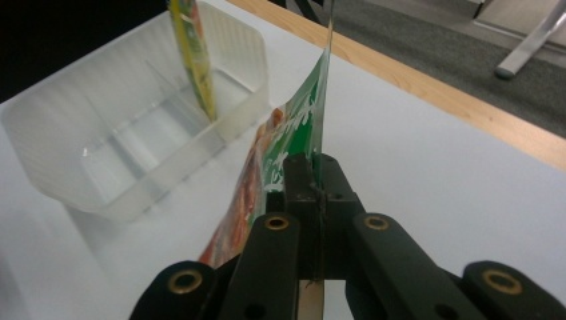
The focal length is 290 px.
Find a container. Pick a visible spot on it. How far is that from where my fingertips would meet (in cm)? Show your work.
Where the fingertips would meet: pixel (305, 176), depth ≈ 11.2 cm
Container: pixel (112, 134), depth ≈ 35.8 cm
Ahead = object depth - fingertip depth = 35.8 - 11.2 = 24.6 cm
Right of the fingertips ≈ -21.9 cm
Down from the fingertips ≈ -3.8 cm
Straight-line distance = sqrt(ahead^2 + right^2 + down^2) = sqrt(24.6^2 + (-21.9)^2 + (-3.8)^2) = 33.2 cm
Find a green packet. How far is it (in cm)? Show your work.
Pixel: (196, 55)
Edges: (182, 62), (207, 56)
Apparent size = sqrt((207 - 182)^2 + (62 - 56)^2) = 26 px
Real size ≈ 2.3 cm
Depth = focal length * real size / apparent size = 290 * 2.3 / 26 = 25.7 cm
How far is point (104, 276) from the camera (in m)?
0.268
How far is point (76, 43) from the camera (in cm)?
110.2
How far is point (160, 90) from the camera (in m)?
0.372
